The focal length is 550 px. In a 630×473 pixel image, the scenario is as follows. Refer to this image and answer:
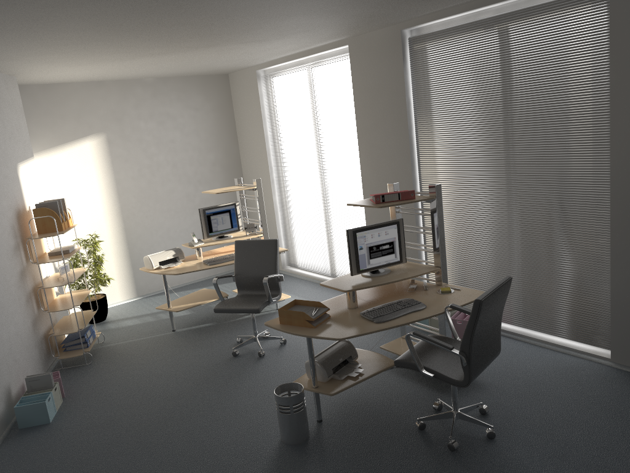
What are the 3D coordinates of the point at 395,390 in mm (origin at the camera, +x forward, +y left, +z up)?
(4363, -647, -1227)

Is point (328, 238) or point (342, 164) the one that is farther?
point (328, 238)

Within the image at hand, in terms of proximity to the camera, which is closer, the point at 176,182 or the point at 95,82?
the point at 95,82

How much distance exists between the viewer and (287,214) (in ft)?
25.8

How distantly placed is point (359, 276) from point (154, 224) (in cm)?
428

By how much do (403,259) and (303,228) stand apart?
323 cm

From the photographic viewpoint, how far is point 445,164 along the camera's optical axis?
5.36 metres

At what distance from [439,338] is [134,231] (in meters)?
5.09

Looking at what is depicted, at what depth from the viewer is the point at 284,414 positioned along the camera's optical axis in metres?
3.74

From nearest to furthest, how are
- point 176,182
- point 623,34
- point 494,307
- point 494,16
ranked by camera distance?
point 494,307 → point 623,34 → point 494,16 → point 176,182

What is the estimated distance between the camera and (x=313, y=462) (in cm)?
356

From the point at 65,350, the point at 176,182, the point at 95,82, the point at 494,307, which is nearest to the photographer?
the point at 494,307

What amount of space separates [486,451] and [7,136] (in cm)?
513

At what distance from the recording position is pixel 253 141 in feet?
26.5

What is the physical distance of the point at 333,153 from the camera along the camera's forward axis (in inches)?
264

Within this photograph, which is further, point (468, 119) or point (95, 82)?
point (95, 82)

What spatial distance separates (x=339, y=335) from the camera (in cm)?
371

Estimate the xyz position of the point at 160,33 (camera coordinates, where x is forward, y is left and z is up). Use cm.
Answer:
(440, 125, 163)

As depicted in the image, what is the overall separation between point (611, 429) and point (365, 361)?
1720 millimetres

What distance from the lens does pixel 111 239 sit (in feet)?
24.4

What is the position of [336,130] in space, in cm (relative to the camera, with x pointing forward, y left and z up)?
(676, -26, 131)

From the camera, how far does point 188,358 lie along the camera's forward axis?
17.9 feet

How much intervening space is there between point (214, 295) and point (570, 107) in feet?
13.9
